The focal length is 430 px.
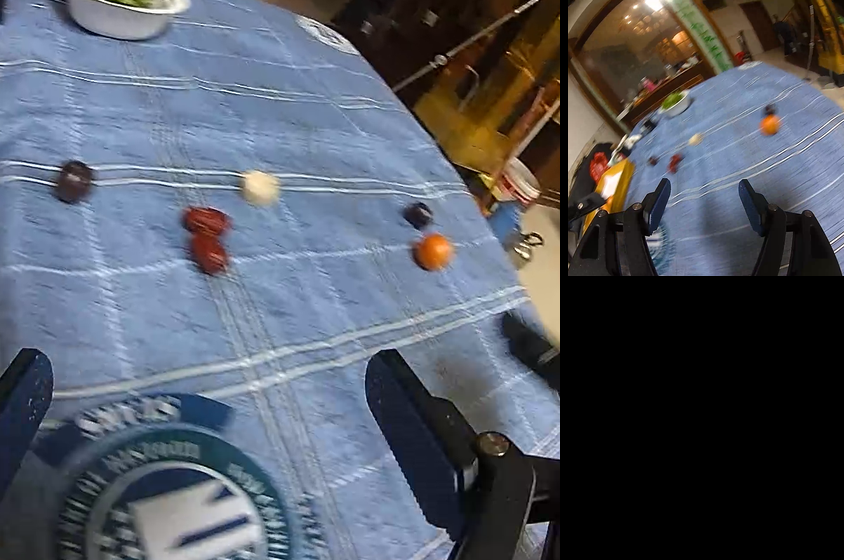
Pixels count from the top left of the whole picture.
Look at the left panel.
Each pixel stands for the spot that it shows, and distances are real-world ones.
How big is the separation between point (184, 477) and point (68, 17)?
0.46 meters

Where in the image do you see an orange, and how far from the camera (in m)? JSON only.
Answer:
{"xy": [434, 252], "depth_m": 0.370}

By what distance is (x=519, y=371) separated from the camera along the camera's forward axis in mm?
367

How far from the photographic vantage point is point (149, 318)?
0.757 feet

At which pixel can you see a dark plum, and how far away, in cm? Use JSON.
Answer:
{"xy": [73, 179], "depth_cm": 23.7}

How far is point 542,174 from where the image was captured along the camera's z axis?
2.44 m

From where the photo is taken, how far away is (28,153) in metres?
0.24

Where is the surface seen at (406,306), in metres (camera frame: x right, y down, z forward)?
(0.104, 0.023, 0.342)

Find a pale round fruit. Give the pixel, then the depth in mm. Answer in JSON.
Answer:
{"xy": [260, 186], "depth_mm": 321}

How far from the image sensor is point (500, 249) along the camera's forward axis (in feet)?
1.55

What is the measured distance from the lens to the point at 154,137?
31.6 centimetres

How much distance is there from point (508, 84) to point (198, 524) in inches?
87.94

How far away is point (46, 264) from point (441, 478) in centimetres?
21.6

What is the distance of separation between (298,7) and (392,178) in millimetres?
3625

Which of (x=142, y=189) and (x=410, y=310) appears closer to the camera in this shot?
(x=142, y=189)

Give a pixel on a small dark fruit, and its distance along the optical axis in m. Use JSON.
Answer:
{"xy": [418, 215], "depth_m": 0.413}

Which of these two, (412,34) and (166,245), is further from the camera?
(412,34)

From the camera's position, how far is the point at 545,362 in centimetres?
18.9

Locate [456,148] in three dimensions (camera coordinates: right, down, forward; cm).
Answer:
(94.1, -64.9, 205.4)

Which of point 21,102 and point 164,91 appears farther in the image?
point 164,91

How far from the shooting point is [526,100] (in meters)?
1.84
